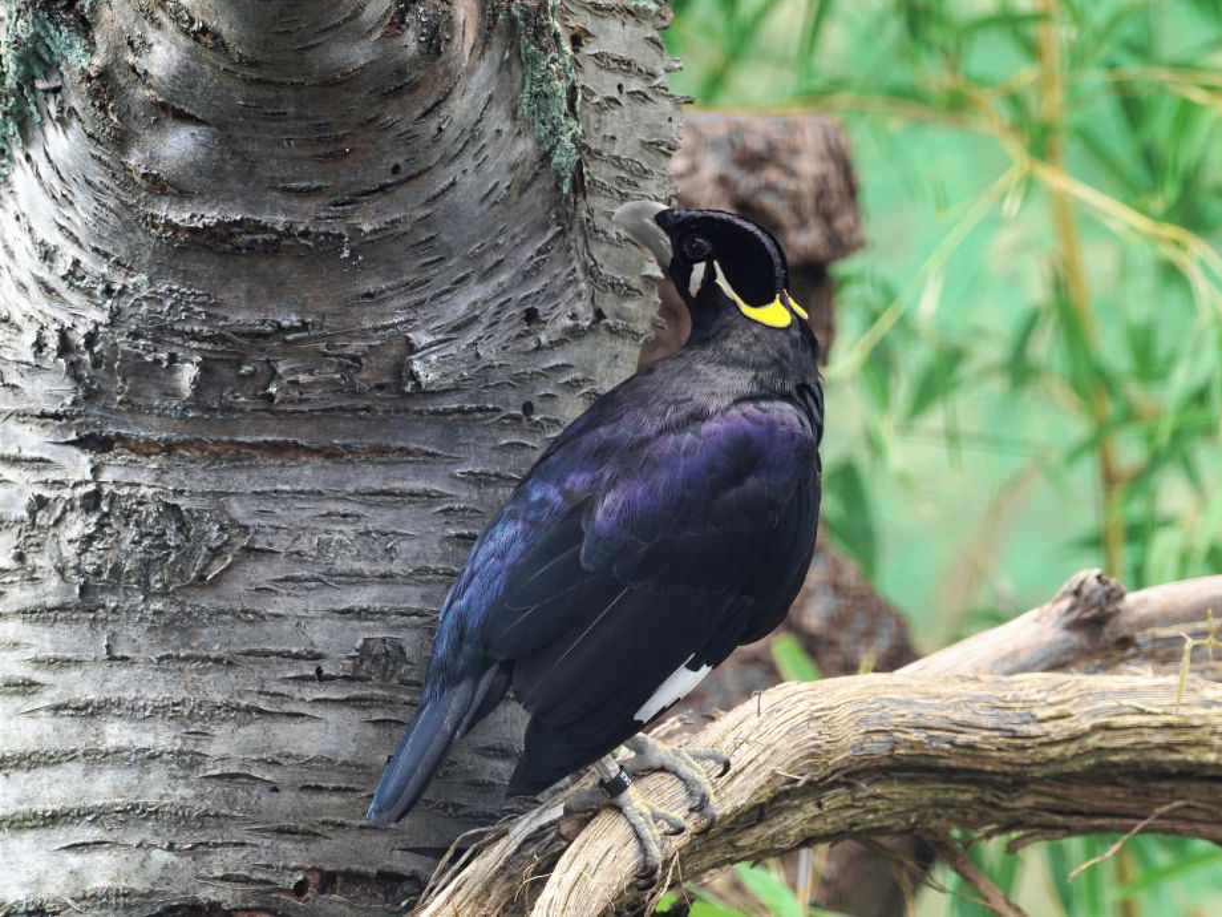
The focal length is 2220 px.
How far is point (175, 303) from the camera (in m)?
0.73
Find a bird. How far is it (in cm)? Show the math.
Pixel: (639, 541)
Endpoints: (510, 795), (783, 254)
Size in pixels = √((783 - 510)² + (795 - 254)²) = 606 px
Physical size ≈ 21.5 cm
Distance from the camera = focal length · physical size / size in pixels = 2220 · 21.5 / 606 = 78.8 cm
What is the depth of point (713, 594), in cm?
79.7
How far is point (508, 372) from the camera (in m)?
0.79
